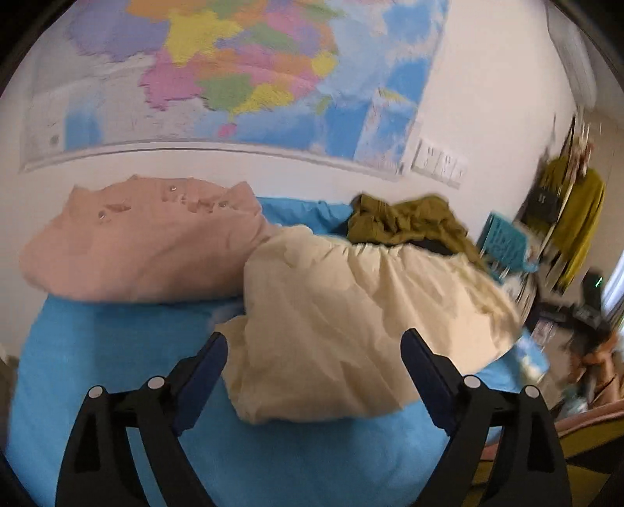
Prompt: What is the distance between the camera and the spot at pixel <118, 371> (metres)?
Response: 0.176

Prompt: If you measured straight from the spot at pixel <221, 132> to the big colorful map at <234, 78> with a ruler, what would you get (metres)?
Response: 0.107

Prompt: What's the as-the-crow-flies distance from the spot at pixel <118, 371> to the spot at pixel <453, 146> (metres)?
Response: 0.846

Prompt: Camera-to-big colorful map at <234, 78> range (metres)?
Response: 0.301

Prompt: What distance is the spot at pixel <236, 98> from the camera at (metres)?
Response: 0.329

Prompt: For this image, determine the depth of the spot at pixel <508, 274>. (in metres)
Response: 0.788

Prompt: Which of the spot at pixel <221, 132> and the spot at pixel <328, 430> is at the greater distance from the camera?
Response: spot at pixel <221, 132>

